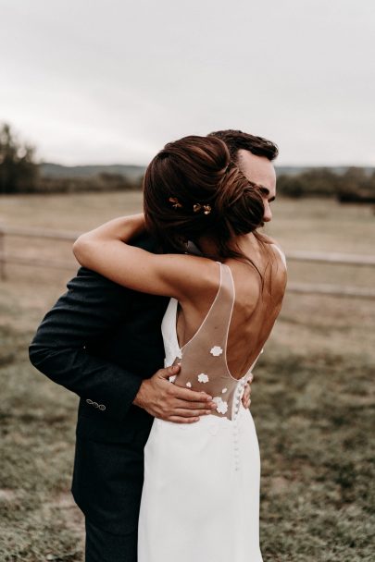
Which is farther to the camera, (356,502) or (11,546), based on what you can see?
(356,502)

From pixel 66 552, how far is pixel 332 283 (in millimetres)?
11292

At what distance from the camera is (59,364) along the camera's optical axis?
168 centimetres

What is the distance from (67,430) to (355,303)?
25.4 feet

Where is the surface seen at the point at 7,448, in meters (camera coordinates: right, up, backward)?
(-1.29, -1.21, -4.15)

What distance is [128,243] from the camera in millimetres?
1827

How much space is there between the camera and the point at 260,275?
5.33ft

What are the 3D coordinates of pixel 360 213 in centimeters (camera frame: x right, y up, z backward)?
(959, 372, -3197)

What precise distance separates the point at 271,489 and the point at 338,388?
7.81 ft

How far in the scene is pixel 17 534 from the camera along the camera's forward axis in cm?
308

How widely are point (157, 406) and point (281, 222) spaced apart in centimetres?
2712

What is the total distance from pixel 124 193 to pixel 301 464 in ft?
110

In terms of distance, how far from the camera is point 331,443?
15.0 feet

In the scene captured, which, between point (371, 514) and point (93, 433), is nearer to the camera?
point (93, 433)

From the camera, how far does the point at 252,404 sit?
17.2 ft

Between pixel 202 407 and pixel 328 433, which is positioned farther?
pixel 328 433

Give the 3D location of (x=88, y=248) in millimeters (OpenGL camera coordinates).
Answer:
(-298, 99, -1733)

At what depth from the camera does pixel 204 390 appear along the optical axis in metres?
1.70

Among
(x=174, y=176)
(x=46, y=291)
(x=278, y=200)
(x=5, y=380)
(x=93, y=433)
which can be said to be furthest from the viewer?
(x=278, y=200)

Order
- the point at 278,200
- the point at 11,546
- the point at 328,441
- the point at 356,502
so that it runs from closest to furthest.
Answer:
the point at 11,546 < the point at 356,502 < the point at 328,441 < the point at 278,200

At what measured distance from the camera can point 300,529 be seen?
3.32 metres

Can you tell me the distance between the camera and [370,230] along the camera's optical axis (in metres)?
25.2

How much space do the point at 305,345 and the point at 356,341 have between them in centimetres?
91
